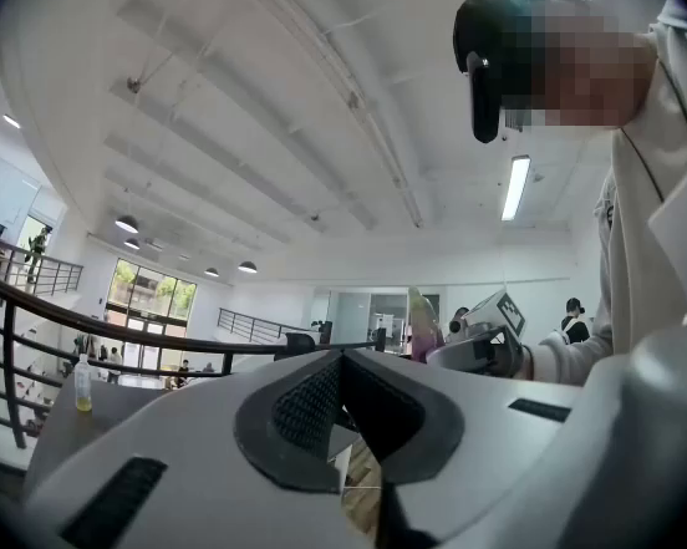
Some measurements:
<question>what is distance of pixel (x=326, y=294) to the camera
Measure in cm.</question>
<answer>Close to 627.8 cm.</answer>
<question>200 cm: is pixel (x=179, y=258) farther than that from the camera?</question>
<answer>Yes</answer>
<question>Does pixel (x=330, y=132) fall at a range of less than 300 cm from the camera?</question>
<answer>Yes</answer>
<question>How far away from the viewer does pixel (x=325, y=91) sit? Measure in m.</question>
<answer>1.604 m, roughly.</answer>
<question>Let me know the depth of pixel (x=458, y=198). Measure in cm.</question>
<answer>Approximately 284.1 cm.</answer>
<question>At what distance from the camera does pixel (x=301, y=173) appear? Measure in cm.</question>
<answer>I'd estimate 314.1 cm.</answer>
